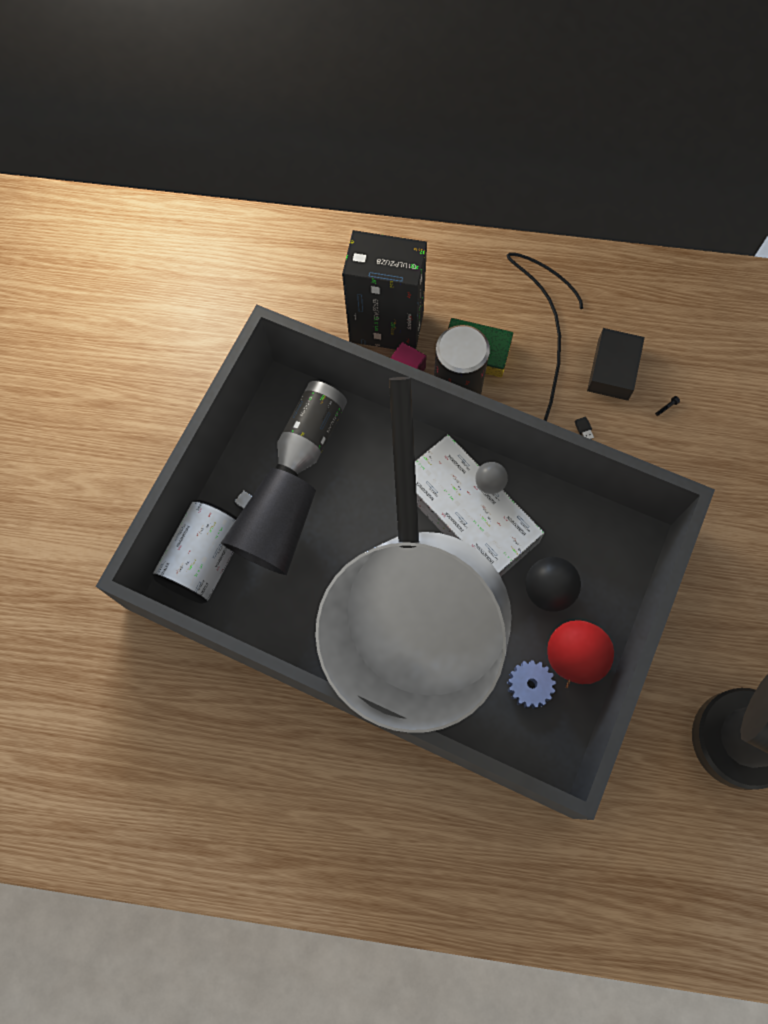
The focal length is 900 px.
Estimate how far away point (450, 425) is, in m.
1.17
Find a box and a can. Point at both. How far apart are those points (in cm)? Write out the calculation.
Box: pixel (384, 289), depth: about 110.0 cm
Can: pixel (196, 552), depth: about 107.5 cm
Offset in the image plane: about 39.2 cm
Depth offset = 110.0 - 107.5 = 2.5 cm
Straight-line distance = sqrt(offset in the image plane^2 + depth offset^2) = sqrt(39.2^2 + 2.5^2) = 39.3 cm
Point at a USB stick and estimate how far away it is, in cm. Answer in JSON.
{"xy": [584, 427], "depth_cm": 119.1}
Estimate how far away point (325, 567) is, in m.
1.14
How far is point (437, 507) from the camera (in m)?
1.12
